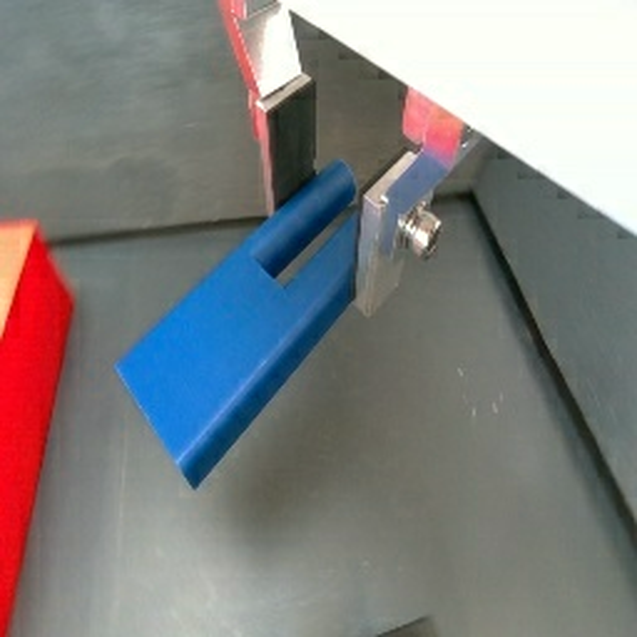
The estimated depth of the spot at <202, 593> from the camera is 17.7 centimetres.
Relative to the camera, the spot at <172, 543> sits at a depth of 18.6 centimetres.
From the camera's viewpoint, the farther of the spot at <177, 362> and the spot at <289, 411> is the spot at <289, 411>.
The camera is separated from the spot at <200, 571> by 18.1 centimetres.
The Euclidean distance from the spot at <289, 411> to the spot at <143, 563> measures 9.1 centimetres.
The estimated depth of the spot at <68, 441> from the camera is 20.7 centimetres.
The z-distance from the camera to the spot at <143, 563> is 18.1 centimetres.
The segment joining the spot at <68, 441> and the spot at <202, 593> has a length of 9.7 centimetres.
